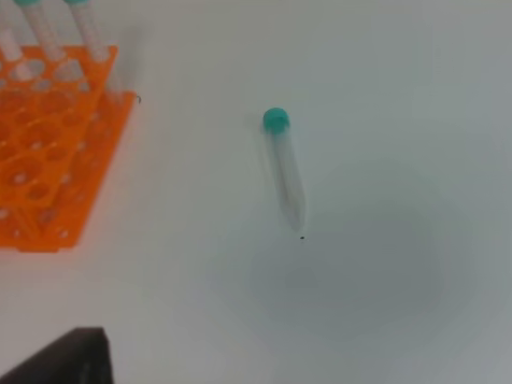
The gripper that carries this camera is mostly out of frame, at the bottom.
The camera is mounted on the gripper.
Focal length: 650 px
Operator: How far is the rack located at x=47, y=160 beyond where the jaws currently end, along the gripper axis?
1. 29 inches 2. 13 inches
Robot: 2.
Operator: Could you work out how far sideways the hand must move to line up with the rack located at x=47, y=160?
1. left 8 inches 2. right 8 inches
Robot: 1.
